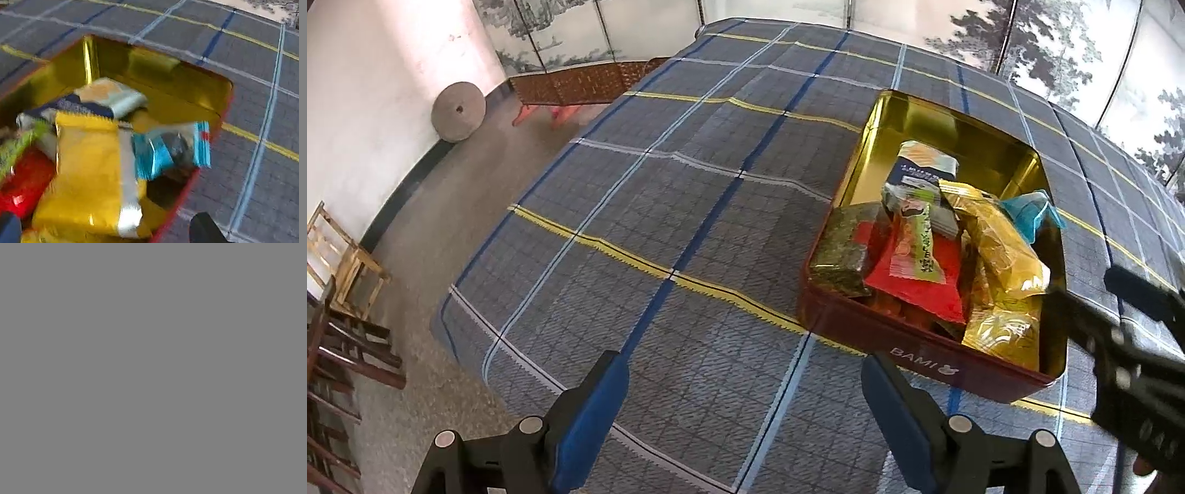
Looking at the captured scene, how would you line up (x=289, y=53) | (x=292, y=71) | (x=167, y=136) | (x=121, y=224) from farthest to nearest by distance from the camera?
1. (x=289, y=53)
2. (x=292, y=71)
3. (x=167, y=136)
4. (x=121, y=224)

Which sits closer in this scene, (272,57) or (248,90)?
(248,90)

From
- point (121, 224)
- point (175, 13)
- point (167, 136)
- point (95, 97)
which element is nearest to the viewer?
point (121, 224)

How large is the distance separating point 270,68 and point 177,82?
0.557 ft

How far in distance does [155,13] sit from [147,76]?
21.5cm

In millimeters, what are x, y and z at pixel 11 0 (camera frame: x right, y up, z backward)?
(-756, 715, -1310)

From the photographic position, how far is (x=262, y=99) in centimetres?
31.4

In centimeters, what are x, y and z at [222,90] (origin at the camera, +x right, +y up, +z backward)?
(7.1, 3.0, -25.9)

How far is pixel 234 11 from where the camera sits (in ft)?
1.65

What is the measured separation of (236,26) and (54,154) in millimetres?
394

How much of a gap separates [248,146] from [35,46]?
0.32m

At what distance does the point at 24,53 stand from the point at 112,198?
29.9 centimetres

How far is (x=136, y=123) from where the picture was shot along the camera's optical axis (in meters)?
0.27

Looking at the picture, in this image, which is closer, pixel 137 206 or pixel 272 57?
pixel 137 206

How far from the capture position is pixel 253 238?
7.62 inches

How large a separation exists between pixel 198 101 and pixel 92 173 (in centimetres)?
16.2

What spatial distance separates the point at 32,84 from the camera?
24.9cm

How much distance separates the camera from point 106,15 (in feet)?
1.49

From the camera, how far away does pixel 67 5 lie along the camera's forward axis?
1.595ft

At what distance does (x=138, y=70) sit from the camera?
301 millimetres

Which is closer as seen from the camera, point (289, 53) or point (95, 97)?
point (95, 97)

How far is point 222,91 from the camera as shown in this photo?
25.9 cm

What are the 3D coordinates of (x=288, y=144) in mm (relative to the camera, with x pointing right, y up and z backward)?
(150, -22, -266)
